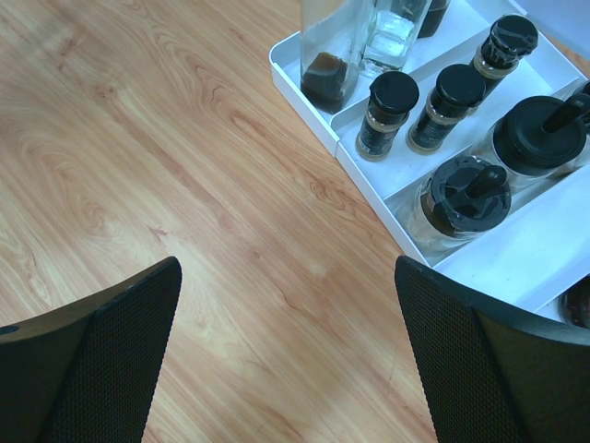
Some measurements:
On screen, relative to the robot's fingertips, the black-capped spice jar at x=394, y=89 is higher.
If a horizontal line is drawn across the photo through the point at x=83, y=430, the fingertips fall above it.
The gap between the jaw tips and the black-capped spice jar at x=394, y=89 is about 219 mm.
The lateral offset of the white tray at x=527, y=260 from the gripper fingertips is 244 mm to the right.
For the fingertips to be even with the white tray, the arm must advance 123 mm.
